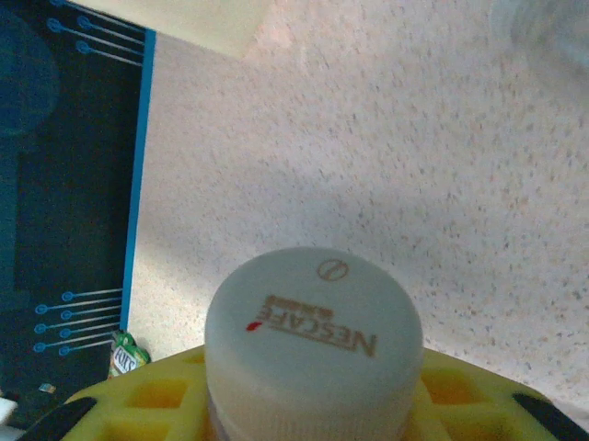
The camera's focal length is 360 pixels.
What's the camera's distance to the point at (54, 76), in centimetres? 55.2 cm
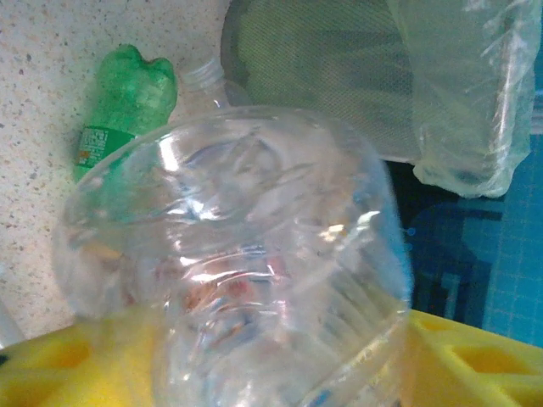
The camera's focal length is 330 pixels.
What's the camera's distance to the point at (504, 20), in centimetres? 20.4 cm
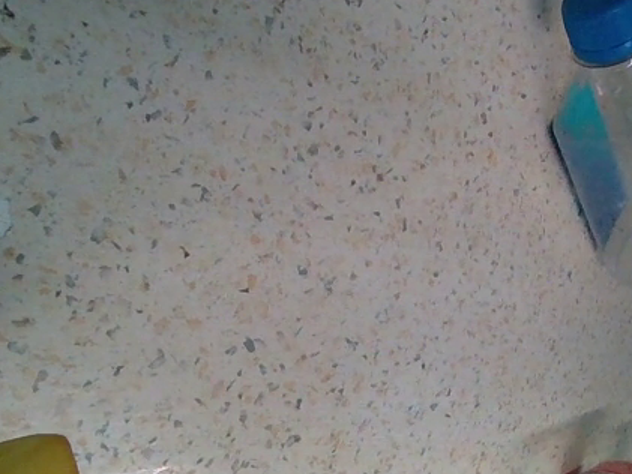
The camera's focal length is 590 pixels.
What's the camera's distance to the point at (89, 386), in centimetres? 13.7 cm
